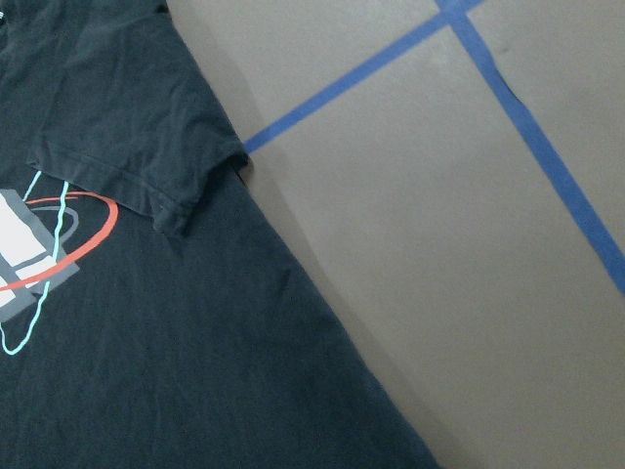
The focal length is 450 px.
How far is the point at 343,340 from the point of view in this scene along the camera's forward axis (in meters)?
0.25

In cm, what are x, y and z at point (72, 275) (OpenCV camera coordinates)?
(-18.5, 3.2, 34.7)

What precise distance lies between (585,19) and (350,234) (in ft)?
0.55

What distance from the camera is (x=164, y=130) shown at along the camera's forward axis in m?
0.31

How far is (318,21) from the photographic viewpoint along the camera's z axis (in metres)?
0.29

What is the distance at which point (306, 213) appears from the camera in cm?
27.9

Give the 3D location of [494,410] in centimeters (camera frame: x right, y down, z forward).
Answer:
(9.0, 8.9, 22.5)

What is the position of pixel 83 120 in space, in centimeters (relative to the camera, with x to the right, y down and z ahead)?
(-18.3, -8.9, 35.9)

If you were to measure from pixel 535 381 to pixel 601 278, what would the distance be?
5.8 centimetres

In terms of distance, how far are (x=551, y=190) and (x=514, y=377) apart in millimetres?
96

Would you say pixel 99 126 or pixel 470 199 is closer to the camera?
pixel 470 199

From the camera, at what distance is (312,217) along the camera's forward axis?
277 millimetres

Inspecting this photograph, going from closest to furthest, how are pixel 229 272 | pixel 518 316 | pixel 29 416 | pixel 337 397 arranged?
pixel 518 316
pixel 337 397
pixel 229 272
pixel 29 416

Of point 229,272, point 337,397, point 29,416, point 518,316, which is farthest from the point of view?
point 29,416

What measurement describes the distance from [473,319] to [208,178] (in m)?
0.18

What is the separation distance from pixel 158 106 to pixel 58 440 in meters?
0.25

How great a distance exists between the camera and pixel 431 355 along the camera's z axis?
0.24 m

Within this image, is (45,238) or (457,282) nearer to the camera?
(457,282)

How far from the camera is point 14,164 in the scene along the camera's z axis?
392 mm

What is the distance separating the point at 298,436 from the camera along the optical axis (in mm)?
252

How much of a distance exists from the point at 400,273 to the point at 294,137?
0.361ft

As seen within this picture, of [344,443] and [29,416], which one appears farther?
[29,416]

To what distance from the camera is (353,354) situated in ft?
0.82
